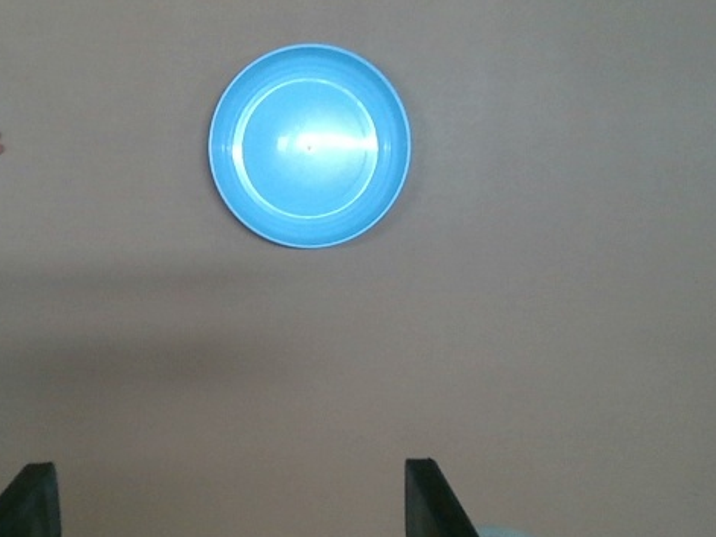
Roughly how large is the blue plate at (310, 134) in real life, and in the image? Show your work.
Real size ≈ 19.6 cm
Edge pixels: (309, 44), (309, 247)
Size in the image = 247 - 44 = 203 px
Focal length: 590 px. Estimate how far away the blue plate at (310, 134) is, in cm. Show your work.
Depth = focal length * real size / size in the image = 590 * 19.6 / 203 = 57.0 cm
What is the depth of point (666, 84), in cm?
58.3
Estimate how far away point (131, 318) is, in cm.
61.9
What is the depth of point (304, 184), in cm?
59.5
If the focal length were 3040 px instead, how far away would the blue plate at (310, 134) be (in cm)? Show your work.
Depth = focal length * real size / size in the image = 3040 * 19.6 / 203 = 293.5 cm
